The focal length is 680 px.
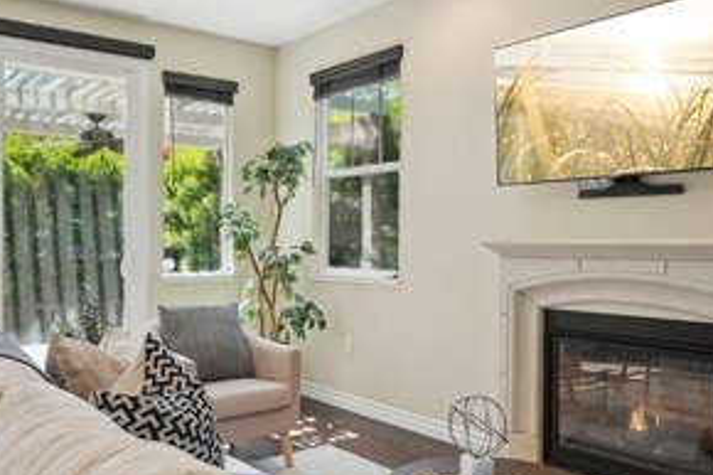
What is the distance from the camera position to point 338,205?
195 inches

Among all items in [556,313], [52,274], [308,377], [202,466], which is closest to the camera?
[202,466]

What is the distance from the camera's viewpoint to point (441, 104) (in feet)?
13.5

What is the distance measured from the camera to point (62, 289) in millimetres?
4331

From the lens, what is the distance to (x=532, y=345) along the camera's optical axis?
3557mm

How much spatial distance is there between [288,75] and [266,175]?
1.05 m

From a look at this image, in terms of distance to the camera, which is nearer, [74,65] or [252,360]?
[252,360]

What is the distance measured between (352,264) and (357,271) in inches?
3.9

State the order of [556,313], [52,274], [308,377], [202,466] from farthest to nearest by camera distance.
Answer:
1. [308,377]
2. [52,274]
3. [556,313]
4. [202,466]

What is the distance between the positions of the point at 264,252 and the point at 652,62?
2.80 metres

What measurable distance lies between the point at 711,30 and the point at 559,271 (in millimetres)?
1198

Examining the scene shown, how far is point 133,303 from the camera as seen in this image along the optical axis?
4.60m

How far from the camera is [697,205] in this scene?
3.05 m

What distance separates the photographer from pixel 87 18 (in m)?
4.40

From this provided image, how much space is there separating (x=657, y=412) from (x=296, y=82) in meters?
3.36

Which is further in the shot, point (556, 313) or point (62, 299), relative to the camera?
point (62, 299)

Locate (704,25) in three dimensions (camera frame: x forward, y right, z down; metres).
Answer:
(2.88, 1.37, -0.84)

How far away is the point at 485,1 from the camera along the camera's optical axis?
387cm

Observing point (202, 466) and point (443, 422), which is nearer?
point (202, 466)

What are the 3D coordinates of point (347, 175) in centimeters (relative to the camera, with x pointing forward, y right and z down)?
(484, -8, -43)

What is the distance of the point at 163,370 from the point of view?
2.05 m

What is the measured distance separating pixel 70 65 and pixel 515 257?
3102mm

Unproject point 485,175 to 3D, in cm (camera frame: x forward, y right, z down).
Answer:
(387, 69, -34)
